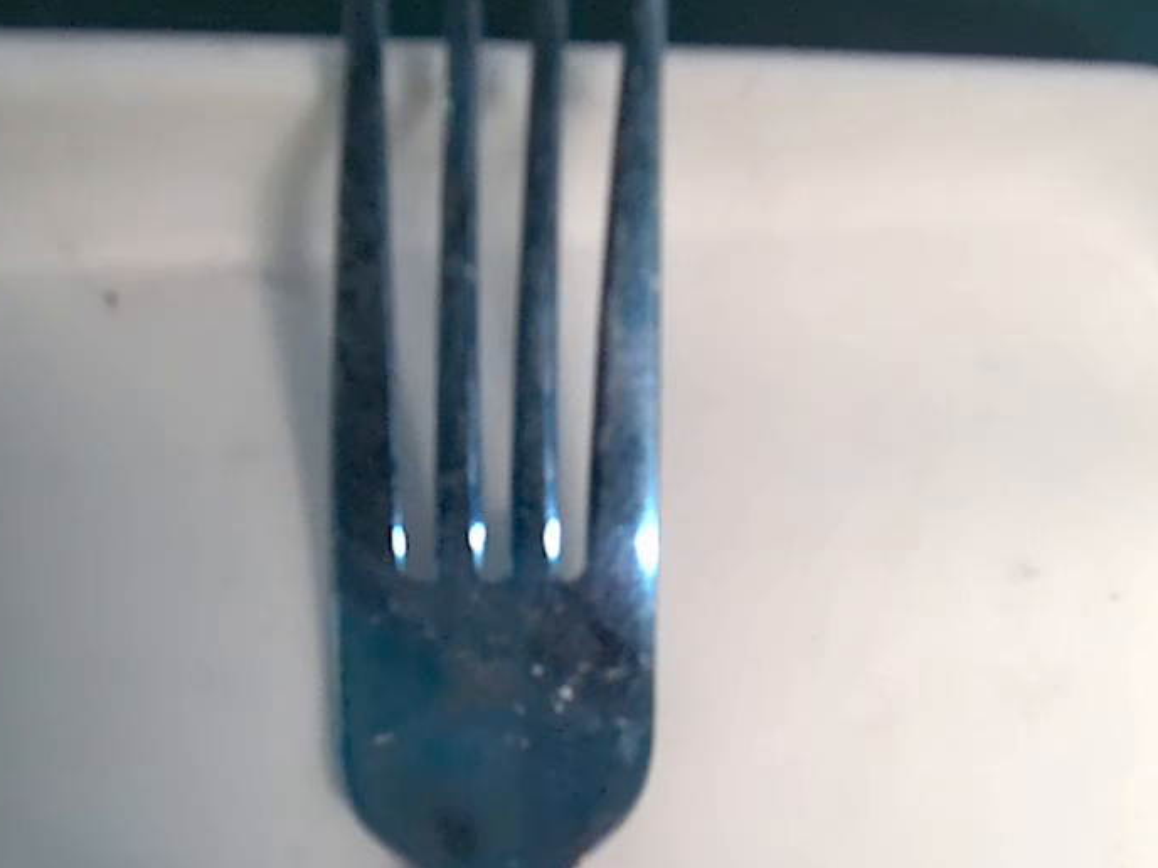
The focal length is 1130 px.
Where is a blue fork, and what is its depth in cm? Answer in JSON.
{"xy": [492, 666], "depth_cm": 8.3}
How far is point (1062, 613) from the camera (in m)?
0.114
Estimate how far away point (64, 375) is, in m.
0.074
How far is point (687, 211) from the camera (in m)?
0.089
